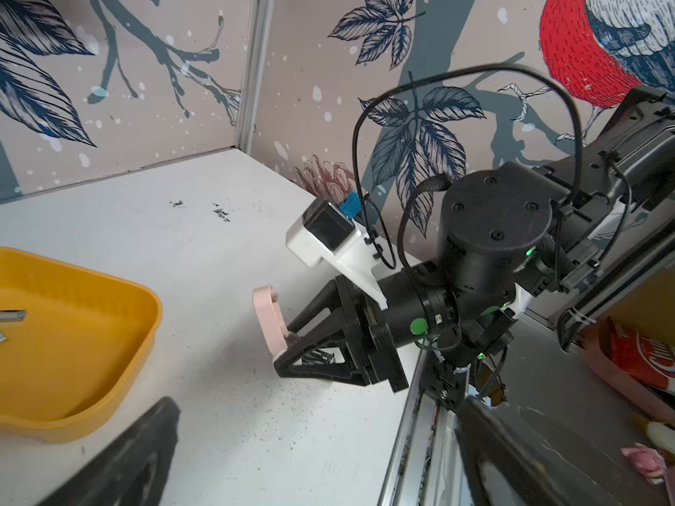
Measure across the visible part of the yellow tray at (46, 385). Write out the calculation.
Actual span: about 18.8 cm
Opposite edges: (3, 430), (46, 258)
Span in the image = sqrt((46 - 3)^2 + (430 - 258)^2) = 177 px
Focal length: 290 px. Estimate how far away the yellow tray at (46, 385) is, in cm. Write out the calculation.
Distance from the camera = focal length * actual span / span in the image = 290 * 18.8 / 177 = 30.8 cm
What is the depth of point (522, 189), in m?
0.172
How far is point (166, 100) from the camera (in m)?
0.686
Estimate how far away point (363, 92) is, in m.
0.699
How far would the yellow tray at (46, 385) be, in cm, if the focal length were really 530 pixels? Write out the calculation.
Distance from the camera = focal length * actual span / span in the image = 530 * 18.8 / 177 = 56.3 cm
